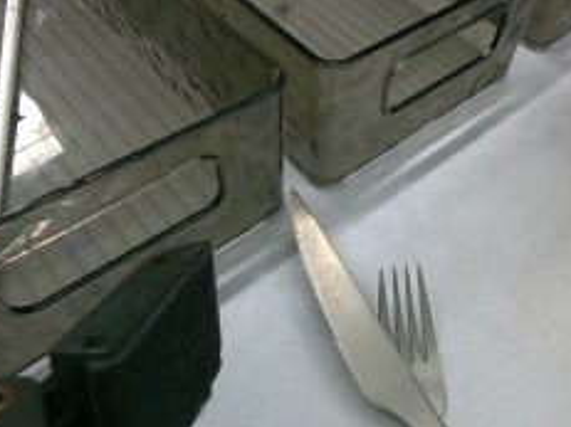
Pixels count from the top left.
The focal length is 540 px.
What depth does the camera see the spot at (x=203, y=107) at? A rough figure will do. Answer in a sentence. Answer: The spot at (x=203, y=107) appears at a camera distance of 28 cm.
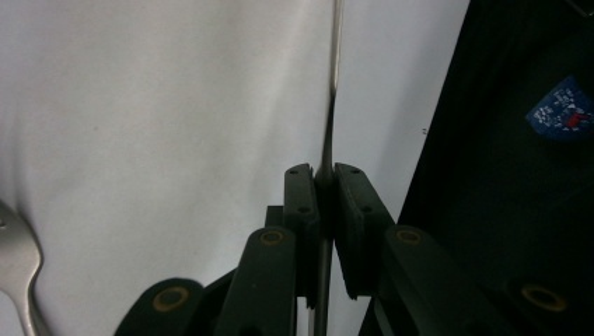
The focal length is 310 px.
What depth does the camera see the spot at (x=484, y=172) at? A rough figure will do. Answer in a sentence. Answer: The spot at (x=484, y=172) appears at a camera distance of 19 cm.
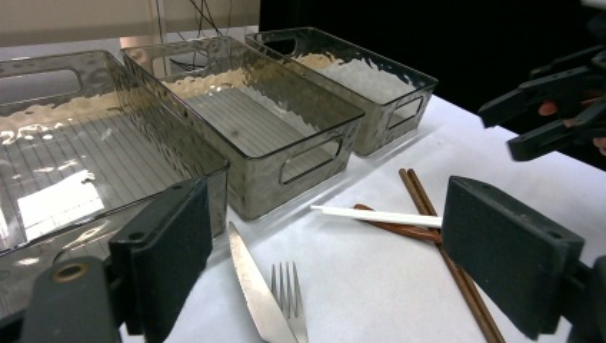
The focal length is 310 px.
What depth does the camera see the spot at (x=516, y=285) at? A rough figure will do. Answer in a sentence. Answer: The spot at (x=516, y=285) appears at a camera distance of 7 cm.
